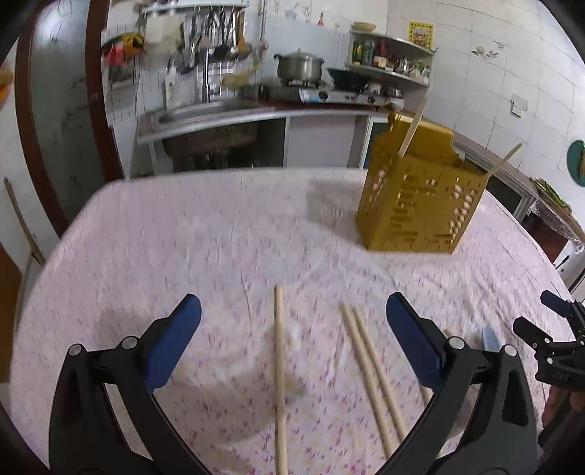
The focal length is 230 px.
What's the distance from my viewpoint to the point at (187, 167)?
The depth is 1207 millimeters.
How far off is the point at (124, 211) from the yellow slotted holder seen at (416, 204)?
Looks like 428 millimeters.
Distance from the point at (392, 367) to the point at (315, 367)?
My estimate is 72 millimeters.
Would the yellow slotted holder seen at (416, 204) be farther from the viewpoint than the point at (124, 211)?
no
How far is the point at (315, 367) from me, looking through this camera?
Approximately 165 millimeters.
Please tell me the depth of the point at (308, 420) as seen from the camera.
Close to 129 millimeters.
camera to the point at (204, 294) distance pls
Estimated at 210 millimeters.
